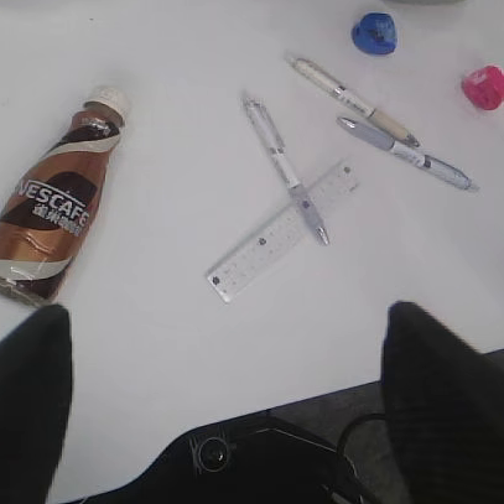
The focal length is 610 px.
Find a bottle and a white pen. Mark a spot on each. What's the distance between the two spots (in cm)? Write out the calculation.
Bottle: at (25, 256), depth ≈ 38.4 cm
White pen: at (259, 117), depth ≈ 52.0 cm
Difference across the image ≈ 18.8 cm
Depth difference = 52.0 - 38.4 = 13.6 cm
Straight-line distance = √(difference across the image² + depth difference²) = √(18.8² + 13.6²) = 23.2 cm
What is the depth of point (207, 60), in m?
0.53
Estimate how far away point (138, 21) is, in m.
0.52
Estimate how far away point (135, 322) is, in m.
0.45
